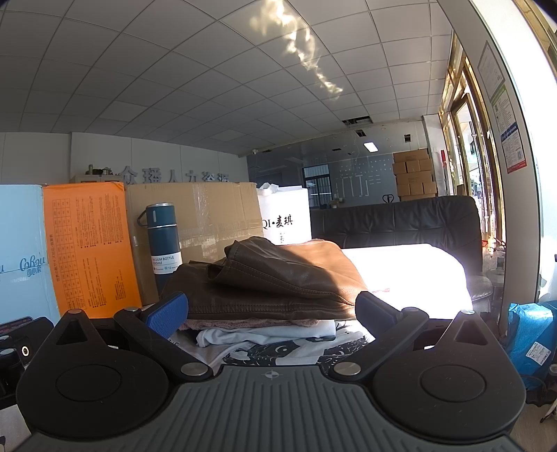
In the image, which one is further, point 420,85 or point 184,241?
point 420,85

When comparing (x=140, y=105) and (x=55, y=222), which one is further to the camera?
(x=140, y=105)

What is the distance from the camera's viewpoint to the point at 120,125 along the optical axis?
3.251m

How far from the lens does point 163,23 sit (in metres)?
1.479

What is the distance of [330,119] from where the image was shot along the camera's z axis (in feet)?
14.185

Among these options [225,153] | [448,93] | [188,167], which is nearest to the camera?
[448,93]

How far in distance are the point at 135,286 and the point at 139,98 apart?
3.118 meters

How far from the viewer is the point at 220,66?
2396 millimetres

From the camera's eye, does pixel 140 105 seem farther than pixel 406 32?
Yes

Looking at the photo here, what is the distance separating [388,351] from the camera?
6.0cm

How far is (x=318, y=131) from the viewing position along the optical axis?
5022 mm

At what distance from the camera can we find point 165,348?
2.56 inches

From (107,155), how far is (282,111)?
2.908m

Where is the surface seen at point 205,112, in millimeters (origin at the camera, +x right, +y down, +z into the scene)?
(-971, -1786, 3526)

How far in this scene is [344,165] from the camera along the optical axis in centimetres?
538.0

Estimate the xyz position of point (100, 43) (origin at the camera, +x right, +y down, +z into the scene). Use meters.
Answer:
(-1.477, -1.633, 1.437)

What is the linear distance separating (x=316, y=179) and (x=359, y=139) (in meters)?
1.309

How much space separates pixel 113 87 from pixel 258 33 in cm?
171.1

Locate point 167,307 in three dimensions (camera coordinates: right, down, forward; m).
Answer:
(-0.045, 0.033, 0.104)

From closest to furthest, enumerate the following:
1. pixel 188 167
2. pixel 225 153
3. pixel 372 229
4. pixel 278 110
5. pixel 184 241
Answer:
1. pixel 184 241
2. pixel 372 229
3. pixel 278 110
4. pixel 188 167
5. pixel 225 153

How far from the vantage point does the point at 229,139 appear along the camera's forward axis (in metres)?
4.926

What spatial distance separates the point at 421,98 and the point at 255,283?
4.465 metres

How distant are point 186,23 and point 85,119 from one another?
217.7 centimetres
